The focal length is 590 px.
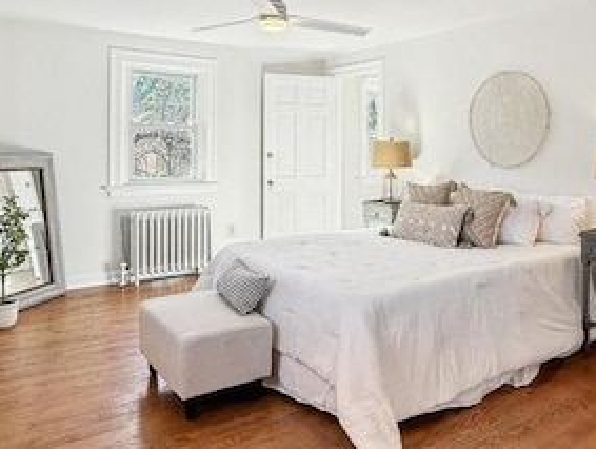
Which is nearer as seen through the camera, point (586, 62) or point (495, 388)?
point (495, 388)

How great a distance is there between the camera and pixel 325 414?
9.58 ft

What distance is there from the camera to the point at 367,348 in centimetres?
261

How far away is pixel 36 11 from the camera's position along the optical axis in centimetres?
478

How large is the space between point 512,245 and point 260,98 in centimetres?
350

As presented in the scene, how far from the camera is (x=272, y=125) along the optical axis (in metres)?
6.20

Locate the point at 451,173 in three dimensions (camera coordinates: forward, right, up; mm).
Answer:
(4974, 1347, 450)

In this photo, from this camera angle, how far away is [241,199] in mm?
6445

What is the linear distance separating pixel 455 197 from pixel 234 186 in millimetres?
2877

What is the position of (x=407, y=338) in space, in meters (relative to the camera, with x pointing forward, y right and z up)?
(2.75, 0.52, -0.51)

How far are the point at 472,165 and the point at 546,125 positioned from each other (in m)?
0.80

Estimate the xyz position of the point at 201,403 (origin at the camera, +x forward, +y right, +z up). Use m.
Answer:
(3.12, -0.45, -0.86)

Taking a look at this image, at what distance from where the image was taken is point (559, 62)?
3960 mm

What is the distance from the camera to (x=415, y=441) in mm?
2643

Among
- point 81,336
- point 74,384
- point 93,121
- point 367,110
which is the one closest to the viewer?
point 74,384

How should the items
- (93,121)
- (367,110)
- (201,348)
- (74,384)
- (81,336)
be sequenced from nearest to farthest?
1. (201,348)
2. (74,384)
3. (81,336)
4. (93,121)
5. (367,110)

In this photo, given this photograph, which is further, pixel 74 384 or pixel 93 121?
pixel 93 121

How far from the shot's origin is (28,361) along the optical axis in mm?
3775

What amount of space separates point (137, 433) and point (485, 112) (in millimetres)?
3326

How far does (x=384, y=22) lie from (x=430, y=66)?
68 centimetres

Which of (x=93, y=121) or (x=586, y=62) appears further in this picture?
(x=93, y=121)

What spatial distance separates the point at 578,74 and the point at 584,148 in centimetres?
52

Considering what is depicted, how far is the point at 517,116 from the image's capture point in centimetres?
428
